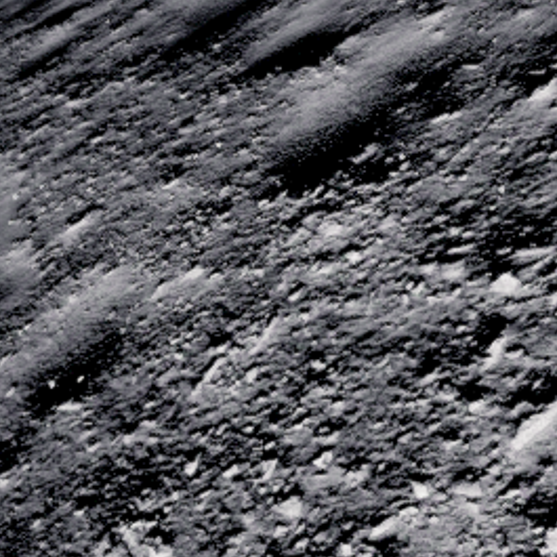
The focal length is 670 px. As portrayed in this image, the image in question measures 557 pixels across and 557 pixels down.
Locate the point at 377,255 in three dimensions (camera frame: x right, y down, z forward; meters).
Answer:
(0.34, -0.09, 2.29)

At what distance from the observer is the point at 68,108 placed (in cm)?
477

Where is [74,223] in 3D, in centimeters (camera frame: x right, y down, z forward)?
(-105, -30, 353)

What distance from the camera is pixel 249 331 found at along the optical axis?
2.38 meters

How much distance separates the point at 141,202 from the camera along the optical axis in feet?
10.9

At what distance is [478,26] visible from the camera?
2.86 meters

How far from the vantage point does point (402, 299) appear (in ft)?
6.95

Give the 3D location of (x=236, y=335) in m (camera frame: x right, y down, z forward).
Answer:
(-0.14, 0.18, 2.40)

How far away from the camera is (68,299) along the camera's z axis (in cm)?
309

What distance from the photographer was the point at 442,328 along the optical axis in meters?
1.98

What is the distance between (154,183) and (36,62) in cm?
340

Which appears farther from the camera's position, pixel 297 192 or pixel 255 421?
pixel 297 192

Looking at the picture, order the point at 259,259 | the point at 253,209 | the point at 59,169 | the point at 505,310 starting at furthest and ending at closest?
the point at 59,169, the point at 253,209, the point at 259,259, the point at 505,310

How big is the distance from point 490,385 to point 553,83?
1.25 metres

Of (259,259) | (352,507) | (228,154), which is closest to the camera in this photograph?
(352,507)

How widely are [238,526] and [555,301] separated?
1064 millimetres

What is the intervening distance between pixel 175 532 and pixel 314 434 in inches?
18.9

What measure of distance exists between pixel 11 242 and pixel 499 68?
2.69 m

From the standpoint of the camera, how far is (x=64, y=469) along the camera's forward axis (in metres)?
2.42

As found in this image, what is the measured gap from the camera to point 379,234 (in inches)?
92.5

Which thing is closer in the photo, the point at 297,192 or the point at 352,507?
the point at 352,507

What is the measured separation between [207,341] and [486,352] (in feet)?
3.34

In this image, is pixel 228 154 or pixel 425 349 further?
pixel 228 154
